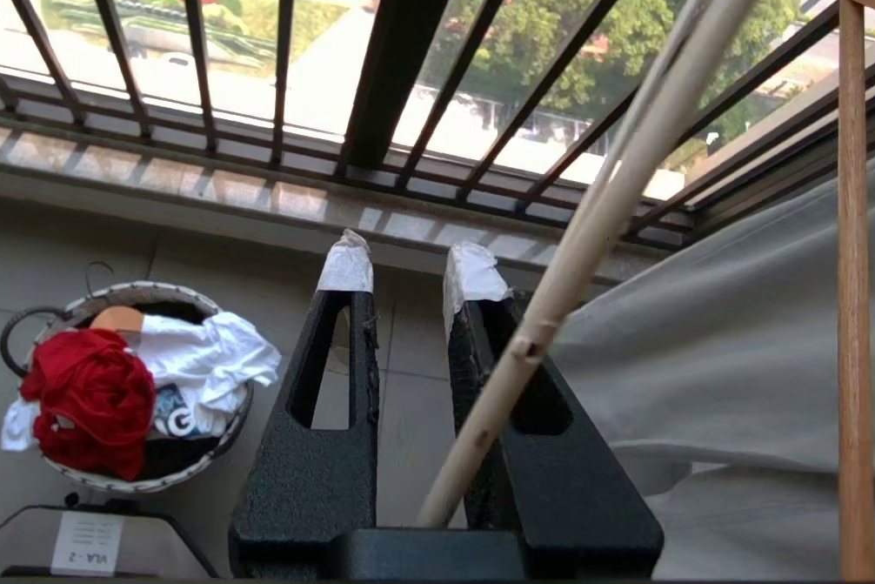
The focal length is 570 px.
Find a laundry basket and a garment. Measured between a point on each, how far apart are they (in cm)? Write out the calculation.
Laundry basket: pixel (178, 458), depth ~ 94.6 cm
Garment: pixel (90, 381), depth ~ 86.3 cm
Difference in the image plane ~ 18.1 cm
Depth difference = 94.6 - 86.3 = 8.3 cm
Distance = sqrt(difference in the image plane**2 + depth difference**2) = sqrt(18.1**2 + 8.3**2) = 19.9 cm
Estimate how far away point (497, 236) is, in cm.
120.1
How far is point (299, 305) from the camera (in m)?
1.366
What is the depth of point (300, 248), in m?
1.313
